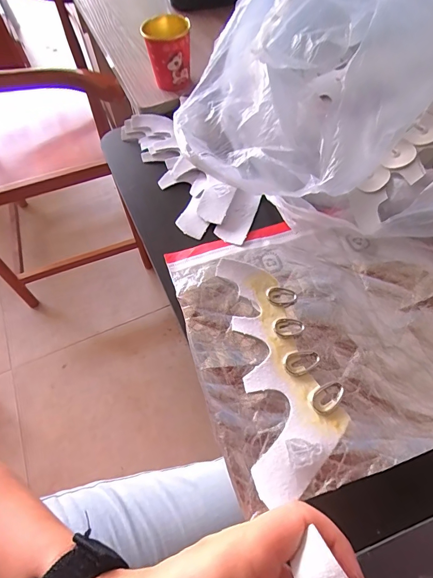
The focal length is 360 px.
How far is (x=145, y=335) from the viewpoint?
1.135 metres

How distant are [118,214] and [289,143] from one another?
107.0cm

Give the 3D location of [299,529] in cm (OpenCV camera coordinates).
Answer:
(4.1, 11.8, 18.0)

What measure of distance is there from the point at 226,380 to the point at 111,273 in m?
0.991

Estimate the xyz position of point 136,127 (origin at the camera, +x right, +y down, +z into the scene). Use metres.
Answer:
(-0.109, -0.218, 0.491)

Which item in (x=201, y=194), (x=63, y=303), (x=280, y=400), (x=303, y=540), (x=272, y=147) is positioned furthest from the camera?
(x=63, y=303)

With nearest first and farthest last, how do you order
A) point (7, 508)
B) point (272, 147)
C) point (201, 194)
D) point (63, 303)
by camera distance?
point (7, 508) < point (272, 147) < point (201, 194) < point (63, 303)

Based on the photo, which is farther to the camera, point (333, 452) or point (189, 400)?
point (189, 400)

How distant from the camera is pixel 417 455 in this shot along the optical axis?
10.88 inches

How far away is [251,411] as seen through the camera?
0.305 metres

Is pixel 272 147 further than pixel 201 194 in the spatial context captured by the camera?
No

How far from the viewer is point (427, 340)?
1.083ft

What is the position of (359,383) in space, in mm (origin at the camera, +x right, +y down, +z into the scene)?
(122, 80, 313)

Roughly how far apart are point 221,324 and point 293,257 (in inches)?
4.21

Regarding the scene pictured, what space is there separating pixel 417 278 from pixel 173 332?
2.800 feet

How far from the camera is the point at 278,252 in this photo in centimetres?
38.6

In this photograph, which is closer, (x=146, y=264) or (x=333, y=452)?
(x=333, y=452)

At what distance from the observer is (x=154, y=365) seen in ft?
3.550

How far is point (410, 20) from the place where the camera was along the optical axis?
1.049 ft

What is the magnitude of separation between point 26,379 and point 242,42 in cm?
107.2

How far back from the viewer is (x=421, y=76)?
35.5cm

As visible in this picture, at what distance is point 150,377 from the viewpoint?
1.067 m

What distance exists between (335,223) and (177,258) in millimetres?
168
